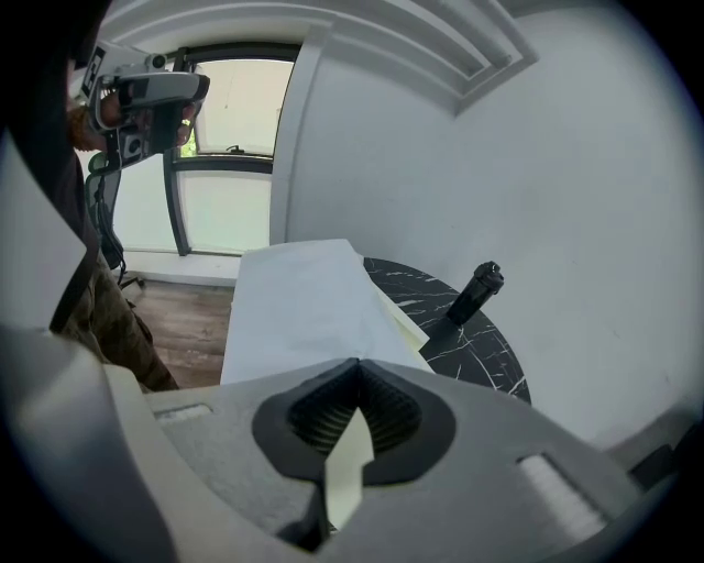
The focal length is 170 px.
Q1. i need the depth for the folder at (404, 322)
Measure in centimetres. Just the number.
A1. 33.8

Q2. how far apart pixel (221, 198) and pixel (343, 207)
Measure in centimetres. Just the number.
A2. 107.4

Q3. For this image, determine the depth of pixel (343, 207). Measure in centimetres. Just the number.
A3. 108.7

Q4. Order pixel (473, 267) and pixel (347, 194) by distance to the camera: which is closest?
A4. pixel (473, 267)

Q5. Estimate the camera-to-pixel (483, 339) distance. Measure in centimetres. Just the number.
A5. 42.5

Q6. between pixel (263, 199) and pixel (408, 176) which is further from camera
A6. pixel (263, 199)

